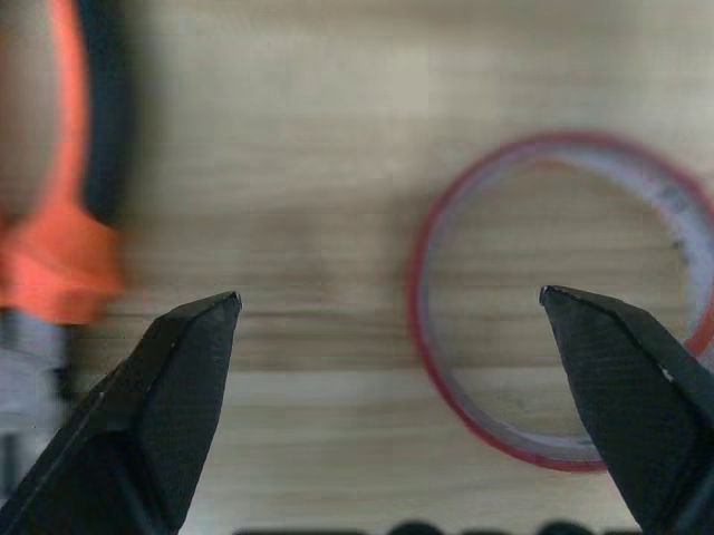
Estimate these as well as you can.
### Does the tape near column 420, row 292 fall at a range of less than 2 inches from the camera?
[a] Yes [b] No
[b] No

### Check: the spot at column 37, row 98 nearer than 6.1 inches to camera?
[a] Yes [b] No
[a] Yes

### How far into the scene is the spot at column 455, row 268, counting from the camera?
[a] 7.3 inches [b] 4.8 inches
[b] 4.8 inches

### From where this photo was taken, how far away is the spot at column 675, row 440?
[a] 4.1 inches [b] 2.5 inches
[b] 2.5 inches

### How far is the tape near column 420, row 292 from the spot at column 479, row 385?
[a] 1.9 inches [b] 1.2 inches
[b] 1.2 inches

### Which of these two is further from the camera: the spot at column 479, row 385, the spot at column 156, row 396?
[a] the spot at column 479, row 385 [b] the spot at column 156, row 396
[a] the spot at column 479, row 385

